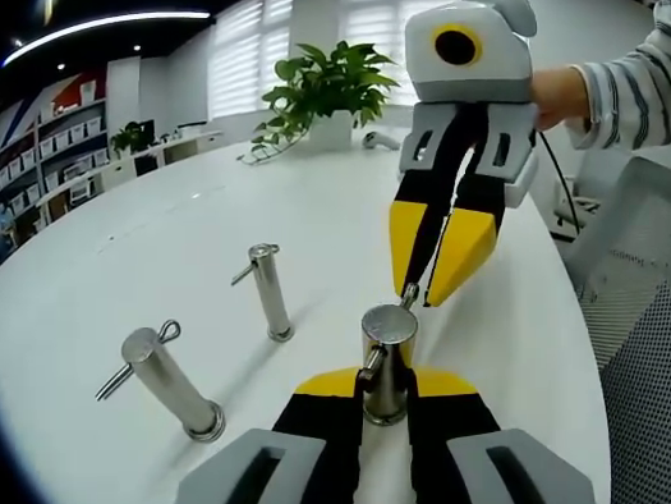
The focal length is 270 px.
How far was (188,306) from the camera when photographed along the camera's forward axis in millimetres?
199

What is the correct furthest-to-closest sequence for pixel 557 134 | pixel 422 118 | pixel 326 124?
pixel 557 134 → pixel 326 124 → pixel 422 118

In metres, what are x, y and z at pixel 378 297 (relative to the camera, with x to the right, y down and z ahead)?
(0.033, 0.034, 0.202)

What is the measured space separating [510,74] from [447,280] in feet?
0.39

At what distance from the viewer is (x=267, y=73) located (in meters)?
2.65

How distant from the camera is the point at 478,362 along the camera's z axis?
139 mm

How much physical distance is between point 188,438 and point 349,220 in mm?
280

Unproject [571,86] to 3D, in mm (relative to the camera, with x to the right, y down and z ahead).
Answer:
(176, -133, 120)

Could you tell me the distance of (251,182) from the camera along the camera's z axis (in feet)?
1.68

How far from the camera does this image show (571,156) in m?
1.47

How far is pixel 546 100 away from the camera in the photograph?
0.13 m

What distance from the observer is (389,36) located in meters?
1.84

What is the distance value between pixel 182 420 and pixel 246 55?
3.82 meters

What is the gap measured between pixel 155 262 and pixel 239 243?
10.7 cm

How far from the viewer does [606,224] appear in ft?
0.58

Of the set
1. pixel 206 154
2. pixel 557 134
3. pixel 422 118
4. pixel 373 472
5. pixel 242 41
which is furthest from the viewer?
pixel 242 41

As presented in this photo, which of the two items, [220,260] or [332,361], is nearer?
[332,361]

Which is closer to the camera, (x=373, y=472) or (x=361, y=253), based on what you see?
(x=373, y=472)

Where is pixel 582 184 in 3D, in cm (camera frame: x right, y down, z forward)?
(187.4, -53.7, 140.5)

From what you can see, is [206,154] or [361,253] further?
[206,154]

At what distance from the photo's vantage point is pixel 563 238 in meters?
1.65

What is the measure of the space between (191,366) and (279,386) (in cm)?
6.3

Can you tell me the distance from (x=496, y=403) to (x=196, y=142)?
3.23 metres
